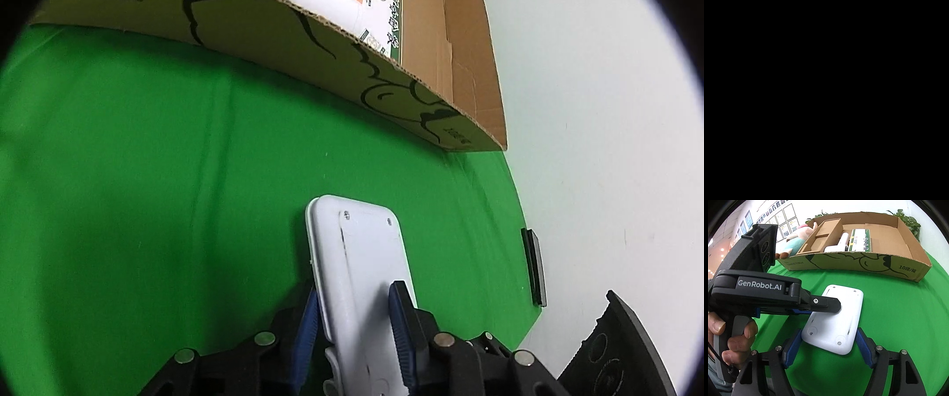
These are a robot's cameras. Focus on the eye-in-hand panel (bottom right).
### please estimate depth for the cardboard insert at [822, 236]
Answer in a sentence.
The z-distance from the camera to the cardboard insert at [822, 236] is 24.8 cm.

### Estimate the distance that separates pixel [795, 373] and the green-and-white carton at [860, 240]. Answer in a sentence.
The distance of pixel [795, 373] from the green-and-white carton at [860, 240] is about 31.6 cm.

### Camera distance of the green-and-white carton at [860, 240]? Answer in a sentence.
The camera sees the green-and-white carton at [860, 240] at a depth of 19.5 cm.

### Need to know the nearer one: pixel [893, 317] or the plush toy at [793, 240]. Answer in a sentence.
Of pixel [893, 317] and the plush toy at [793, 240], the camera is closer to pixel [893, 317].

